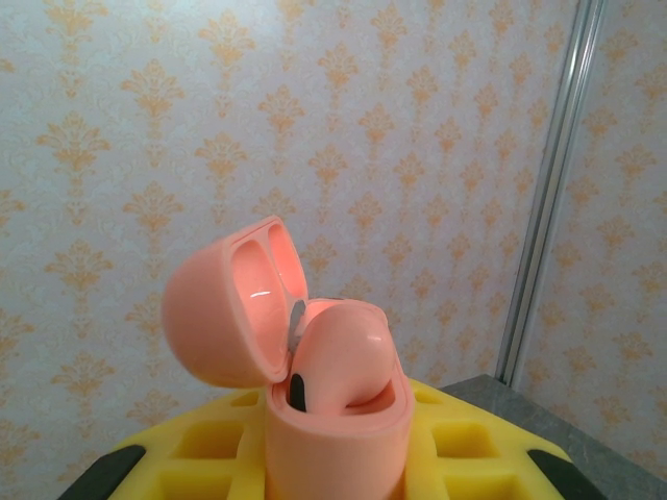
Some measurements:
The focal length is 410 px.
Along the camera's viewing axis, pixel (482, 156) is 68.9 centimeters out.
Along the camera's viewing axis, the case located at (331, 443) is 5.1 centimeters out.
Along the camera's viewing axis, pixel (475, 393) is 78.8 centimeters out.
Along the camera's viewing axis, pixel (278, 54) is 46.9 centimeters out.
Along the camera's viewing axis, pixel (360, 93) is 53.6 centimeters out.
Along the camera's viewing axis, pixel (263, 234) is 8.3 centimeters out.
